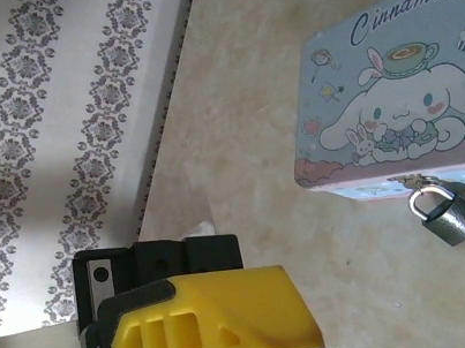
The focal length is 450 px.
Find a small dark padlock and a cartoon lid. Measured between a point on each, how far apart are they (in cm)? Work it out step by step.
Small dark padlock: at (457, 219), depth ≈ 30.7 cm
Cartoon lid: at (394, 106), depth ≈ 29.9 cm
Difference across the image ≈ 8.9 cm
Depth difference = 30.7 - 29.9 = 0.8 cm
Straight-line distance = √(difference across the image² + depth difference²) = √(8.9² + 0.8²) = 8.9 cm
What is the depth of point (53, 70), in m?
0.665
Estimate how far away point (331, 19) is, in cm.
44.9
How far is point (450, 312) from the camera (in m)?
0.323
